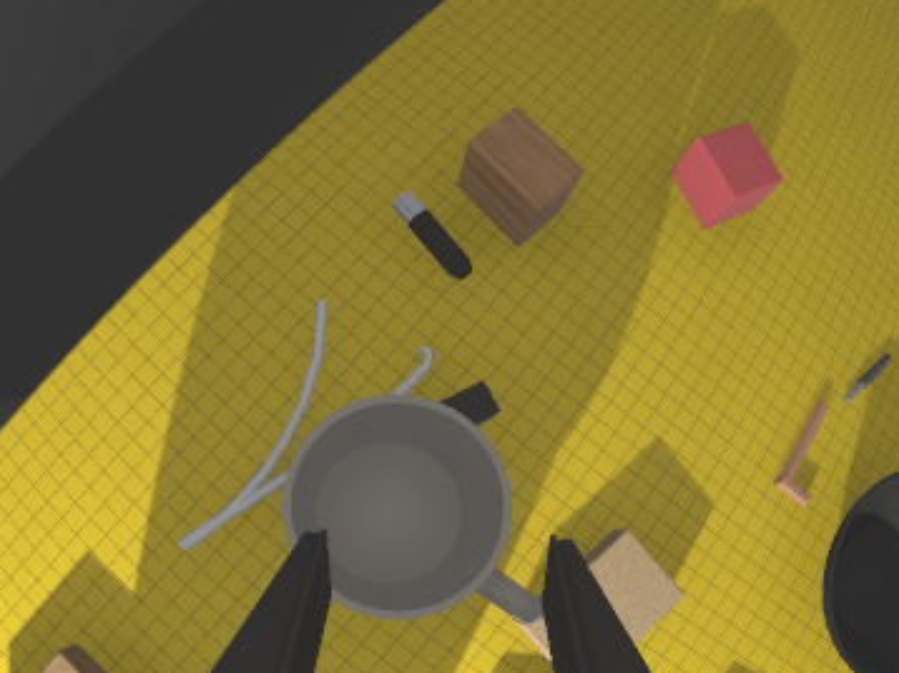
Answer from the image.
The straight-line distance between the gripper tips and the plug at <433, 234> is 267 mm.
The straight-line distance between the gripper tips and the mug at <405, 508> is 222 mm.
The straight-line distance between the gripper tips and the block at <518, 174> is 256 mm.
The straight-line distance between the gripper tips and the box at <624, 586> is 232 mm.
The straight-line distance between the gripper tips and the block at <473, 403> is 216 mm.
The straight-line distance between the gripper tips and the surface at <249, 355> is 255 mm.
